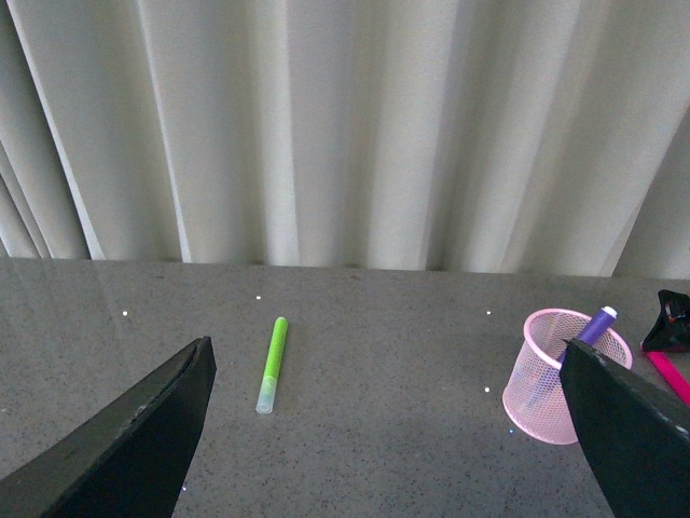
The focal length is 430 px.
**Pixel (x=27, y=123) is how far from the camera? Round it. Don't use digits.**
fifty-four centimetres

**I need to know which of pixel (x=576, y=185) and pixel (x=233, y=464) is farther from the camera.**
pixel (x=576, y=185)

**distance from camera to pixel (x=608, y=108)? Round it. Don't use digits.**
fifty-five centimetres

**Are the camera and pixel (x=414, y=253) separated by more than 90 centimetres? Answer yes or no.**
no

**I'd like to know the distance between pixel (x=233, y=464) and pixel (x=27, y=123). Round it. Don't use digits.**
forty-nine centimetres

